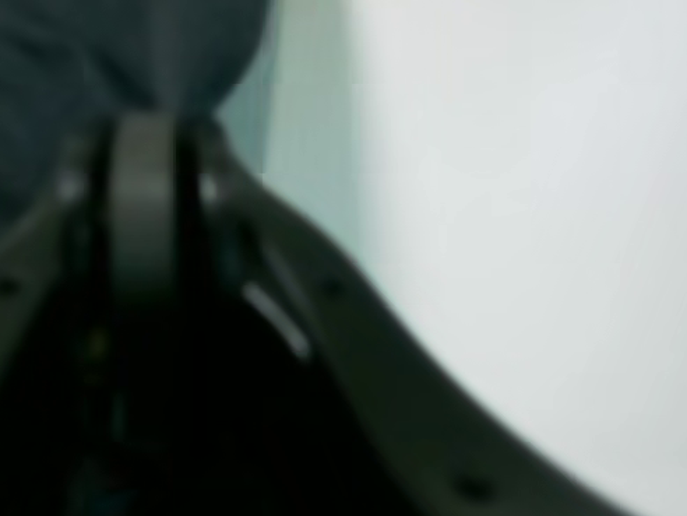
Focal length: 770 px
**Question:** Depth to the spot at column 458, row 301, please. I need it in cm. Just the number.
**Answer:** 19.1

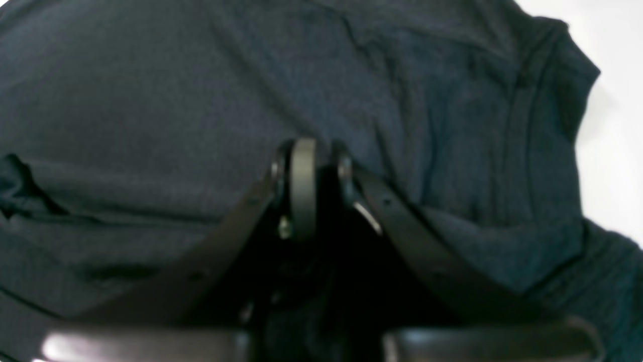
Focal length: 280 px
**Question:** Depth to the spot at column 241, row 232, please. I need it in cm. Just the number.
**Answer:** 7.2

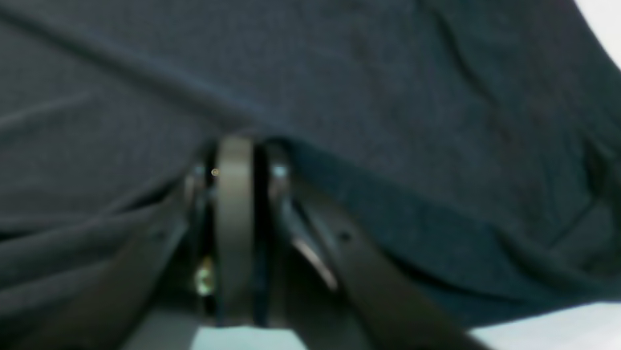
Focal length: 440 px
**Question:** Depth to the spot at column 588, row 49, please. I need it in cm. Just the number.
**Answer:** 21.7

